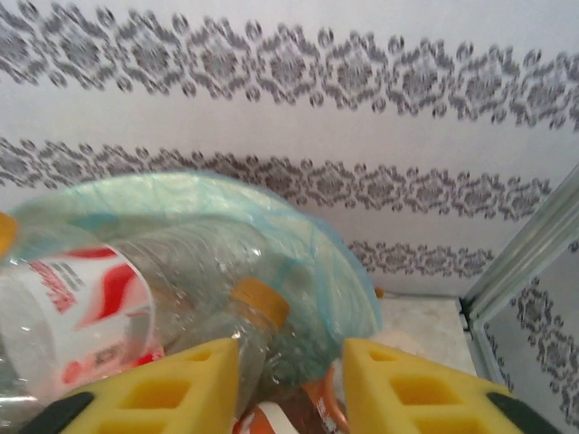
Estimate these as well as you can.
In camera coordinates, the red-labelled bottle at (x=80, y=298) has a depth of 0.164 m.
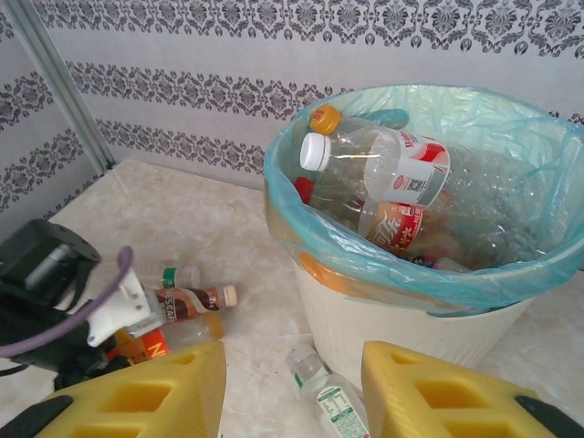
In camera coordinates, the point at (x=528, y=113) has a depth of 0.340 m.
